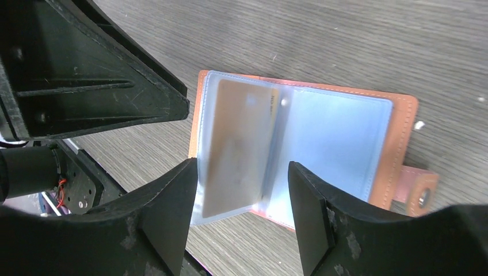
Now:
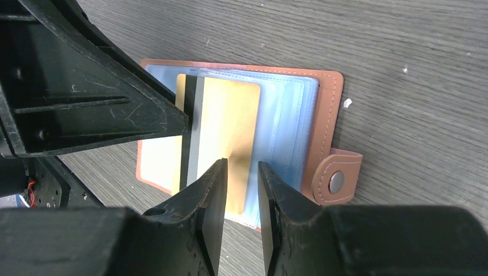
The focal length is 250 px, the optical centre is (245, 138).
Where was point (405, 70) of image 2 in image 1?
[481, 99]
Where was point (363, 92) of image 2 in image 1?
[437, 116]
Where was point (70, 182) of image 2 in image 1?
[104, 182]
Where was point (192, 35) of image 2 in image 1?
[257, 50]
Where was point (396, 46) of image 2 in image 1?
[473, 77]
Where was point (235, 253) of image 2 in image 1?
[289, 260]
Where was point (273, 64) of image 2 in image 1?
[344, 84]
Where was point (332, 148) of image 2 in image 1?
[403, 165]
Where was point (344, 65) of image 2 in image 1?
[418, 91]
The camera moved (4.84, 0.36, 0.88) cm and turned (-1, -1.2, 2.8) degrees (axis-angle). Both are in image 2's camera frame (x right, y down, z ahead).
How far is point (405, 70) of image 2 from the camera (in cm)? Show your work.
Same point in image 1: (481, 99)
Lens distortion: small
Without the rotation = (481, 99) rotated by (1, 1.2, -2.8) degrees = (490, 82)
Shift in x = 490 - 405 = 85 px
Pixels from centre = 490 - 245 = 245 px
Depth = (focal length · move right - pixels from centre · move ahead) / shift = (250 · 4.84 - 245 · 0.88) / 85 = (1210 - 215.6) / 85 = 994.4 / 85 = 11.7 cm
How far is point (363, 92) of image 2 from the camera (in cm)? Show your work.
Same point in image 1: (437, 116)
Lens distortion: small
Without the rotation = (437, 116) rotated by (1, 1.2, -2.8) degrees = (444, 102)
Shift in x = 444 - 363 = 81 px
Pixels from centre = 444 - 245 = 199 px
Depth = (focal length · move right - pixels from centre · move ahead) / shift = (250 · 4.84 - 199 · 0.88) / 81 = (1210 - 175.12) / 81 = 1034.88 / 81 = 12.8 cm
